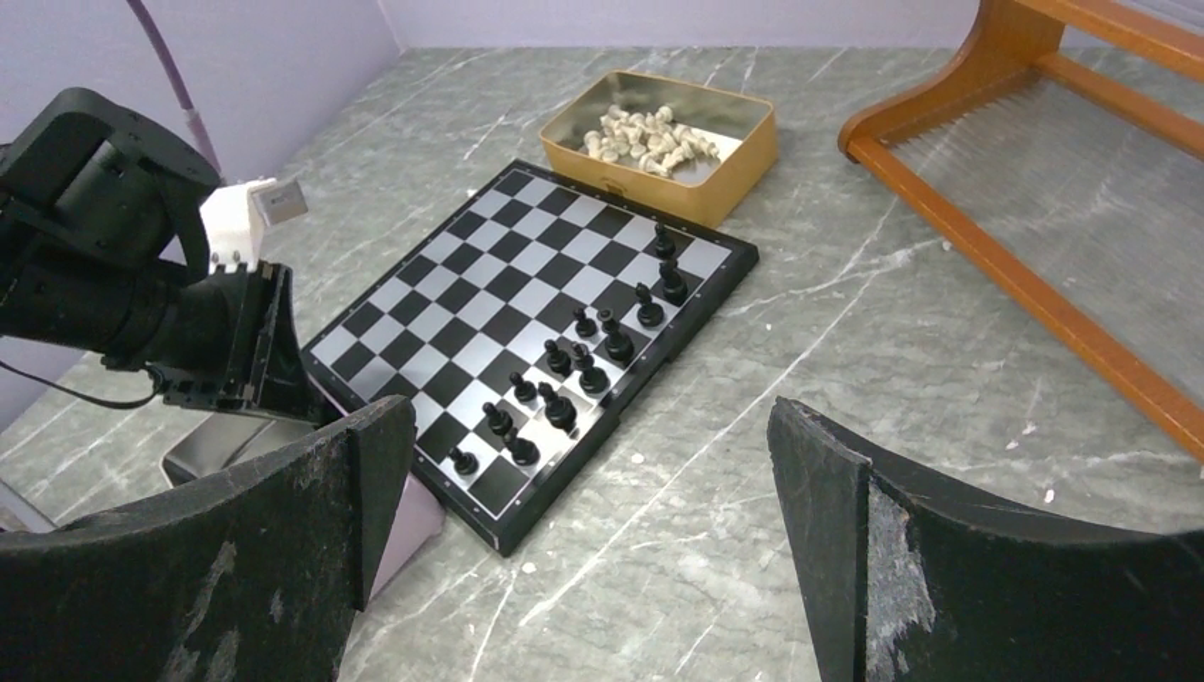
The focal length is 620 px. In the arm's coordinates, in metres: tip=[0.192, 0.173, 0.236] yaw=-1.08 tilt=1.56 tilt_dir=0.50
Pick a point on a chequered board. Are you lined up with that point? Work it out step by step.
Chequered board: pixel (541, 252)
Spot straight below the gripper: (717, 642)
Offset right in the image ≈ -0.114 m
Offset up in the image ≈ 0.304 m
Image right, in the arm's axes = (cos(yaw), sin(yaw)) = (cos(-1.08), sin(-1.08)) = (0.471, -0.882)
Image up, in the arm's axes = (-sin(yaw), cos(yaw)) = (0.882, 0.471)
Move = offset right * image right + offset up * image up = -0.114 * (0.471, -0.882) + 0.304 * (0.882, 0.471) = (0.214, 0.244) m
Target = tip + move = (0.192, 0.173) + (0.214, 0.244) = (0.406, 0.417) m
Length of the move = sqrt(0.214^2 + 0.244^2) = 0.325 m
Lined up (within 0.02 m)? 0.325 >= 0.02, so no
